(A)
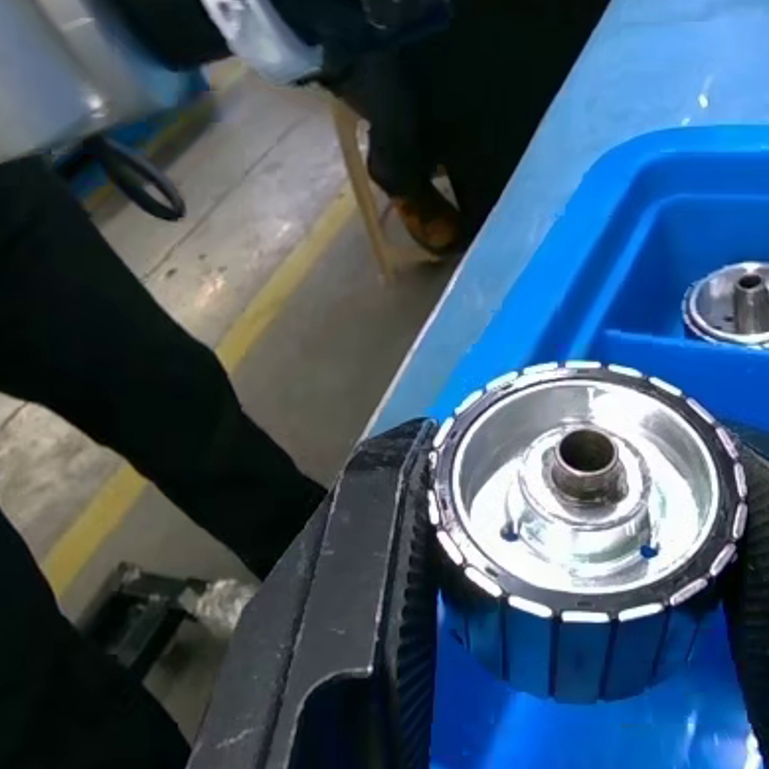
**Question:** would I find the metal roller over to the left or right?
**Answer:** right

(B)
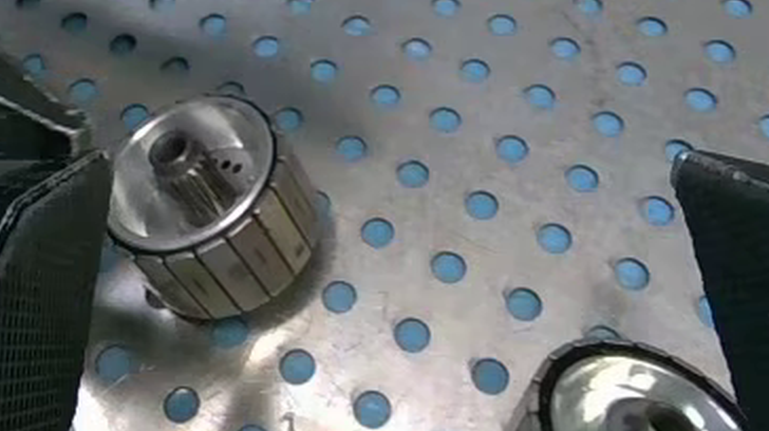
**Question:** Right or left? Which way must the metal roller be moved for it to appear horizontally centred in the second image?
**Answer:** right

